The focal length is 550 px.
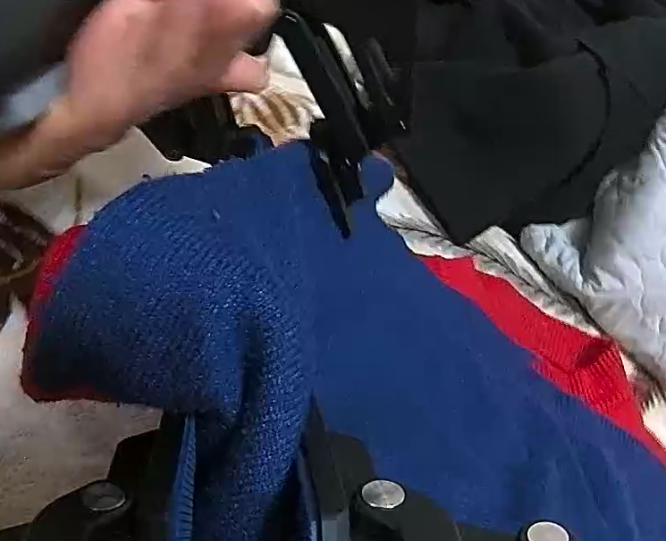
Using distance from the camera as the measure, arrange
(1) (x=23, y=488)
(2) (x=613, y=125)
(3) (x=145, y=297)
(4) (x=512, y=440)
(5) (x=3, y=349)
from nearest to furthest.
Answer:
1. (3) (x=145, y=297)
2. (1) (x=23, y=488)
3. (5) (x=3, y=349)
4. (4) (x=512, y=440)
5. (2) (x=613, y=125)

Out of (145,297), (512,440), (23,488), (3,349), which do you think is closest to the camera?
(145,297)

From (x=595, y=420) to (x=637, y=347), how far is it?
0.17m

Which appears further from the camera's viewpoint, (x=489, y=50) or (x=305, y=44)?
(x=489, y=50)

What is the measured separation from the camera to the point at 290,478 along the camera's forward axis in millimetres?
90

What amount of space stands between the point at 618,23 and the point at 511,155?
21.6 centimetres

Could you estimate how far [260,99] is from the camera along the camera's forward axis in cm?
38.4

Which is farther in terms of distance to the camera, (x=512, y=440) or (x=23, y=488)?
(x=512, y=440)

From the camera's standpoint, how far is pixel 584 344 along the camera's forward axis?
0.33 metres

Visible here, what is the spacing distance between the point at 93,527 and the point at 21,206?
169 mm

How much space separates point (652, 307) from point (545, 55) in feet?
0.71

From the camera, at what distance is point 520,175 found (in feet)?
1.29

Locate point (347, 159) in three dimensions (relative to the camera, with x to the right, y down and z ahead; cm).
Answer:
(0.6, -4.2, 20.5)

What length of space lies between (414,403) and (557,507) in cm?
6.8

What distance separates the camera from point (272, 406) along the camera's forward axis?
0.292 feet

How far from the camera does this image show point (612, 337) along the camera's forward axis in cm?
41.3

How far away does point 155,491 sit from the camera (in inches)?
2.95

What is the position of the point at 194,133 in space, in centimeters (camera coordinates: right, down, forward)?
(-5.4, -5.4, 20.7)

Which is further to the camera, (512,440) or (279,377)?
(512,440)

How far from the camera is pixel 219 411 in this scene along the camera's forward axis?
8.8cm

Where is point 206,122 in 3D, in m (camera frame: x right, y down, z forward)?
(-0.048, -0.057, 0.203)

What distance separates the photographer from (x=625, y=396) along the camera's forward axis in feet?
0.99

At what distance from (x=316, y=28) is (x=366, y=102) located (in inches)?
1.56
